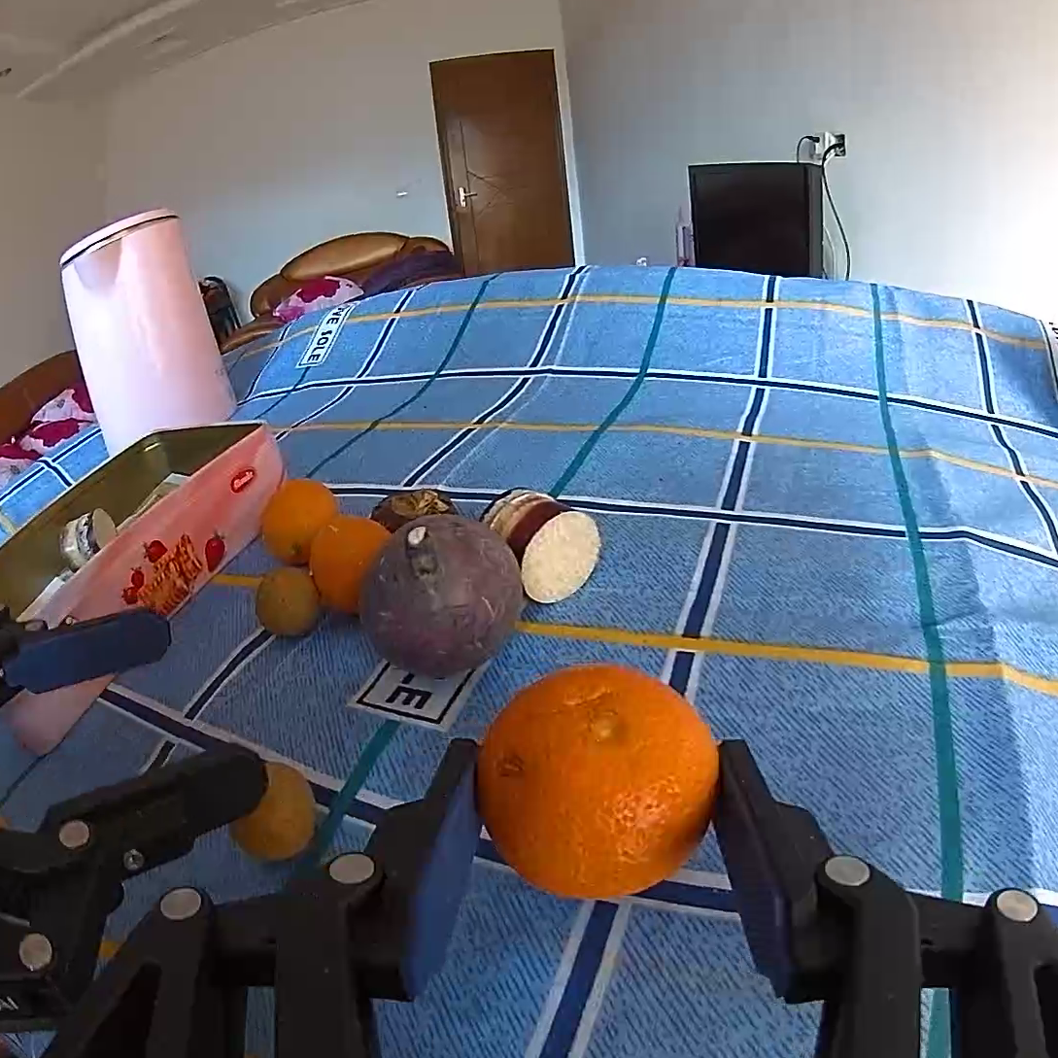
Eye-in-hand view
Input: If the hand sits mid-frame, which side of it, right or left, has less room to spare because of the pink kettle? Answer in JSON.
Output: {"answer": "left"}
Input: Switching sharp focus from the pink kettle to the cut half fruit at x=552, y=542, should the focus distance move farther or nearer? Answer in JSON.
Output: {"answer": "nearer"}
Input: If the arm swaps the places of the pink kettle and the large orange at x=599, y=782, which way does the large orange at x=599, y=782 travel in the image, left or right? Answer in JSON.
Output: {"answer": "left"}
